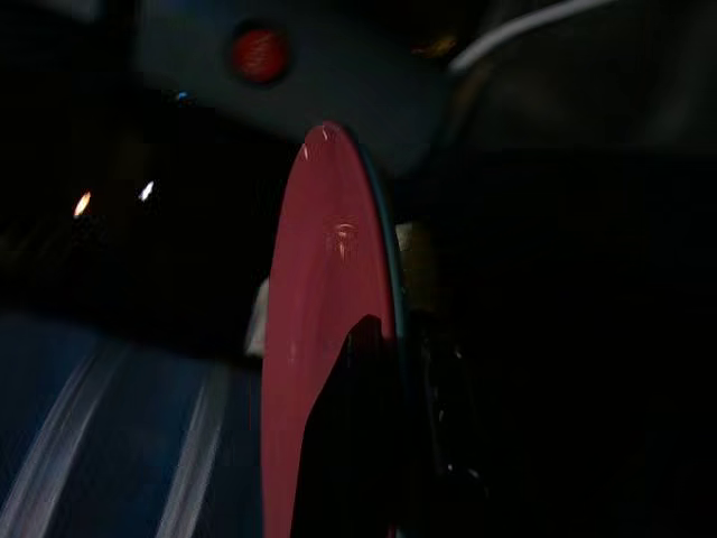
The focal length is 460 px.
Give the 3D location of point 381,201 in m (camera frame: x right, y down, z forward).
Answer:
(0.004, -0.015, 0.105)

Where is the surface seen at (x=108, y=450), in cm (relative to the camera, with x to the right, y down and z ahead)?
(-20.9, 15.1, 36.9)

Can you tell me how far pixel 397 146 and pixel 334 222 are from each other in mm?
232

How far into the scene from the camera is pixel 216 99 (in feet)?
1.172

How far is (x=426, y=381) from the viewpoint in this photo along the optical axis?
7.6 centimetres

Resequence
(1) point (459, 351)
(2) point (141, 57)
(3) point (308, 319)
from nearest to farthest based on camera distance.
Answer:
1. (1) point (459, 351)
2. (3) point (308, 319)
3. (2) point (141, 57)

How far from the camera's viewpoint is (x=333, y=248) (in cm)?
18.8

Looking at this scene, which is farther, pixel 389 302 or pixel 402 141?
pixel 402 141

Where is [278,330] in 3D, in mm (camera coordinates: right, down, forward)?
(-49, 37, 259)

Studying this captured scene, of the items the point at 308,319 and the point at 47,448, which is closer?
the point at 308,319

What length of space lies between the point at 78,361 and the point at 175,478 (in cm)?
13.7

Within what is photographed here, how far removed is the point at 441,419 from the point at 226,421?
378 millimetres

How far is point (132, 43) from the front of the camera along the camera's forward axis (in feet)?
1.078

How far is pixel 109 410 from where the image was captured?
1.269 feet

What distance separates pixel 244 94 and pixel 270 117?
0.026 meters

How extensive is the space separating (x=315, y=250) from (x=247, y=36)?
0.700 ft

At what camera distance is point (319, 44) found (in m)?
0.356

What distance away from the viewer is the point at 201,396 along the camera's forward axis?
416mm

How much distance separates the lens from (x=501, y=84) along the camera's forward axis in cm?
38.9

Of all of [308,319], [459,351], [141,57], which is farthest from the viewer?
[141,57]

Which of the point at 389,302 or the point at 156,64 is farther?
the point at 156,64

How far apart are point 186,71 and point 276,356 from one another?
0.229 meters

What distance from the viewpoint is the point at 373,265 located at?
0.330 ft
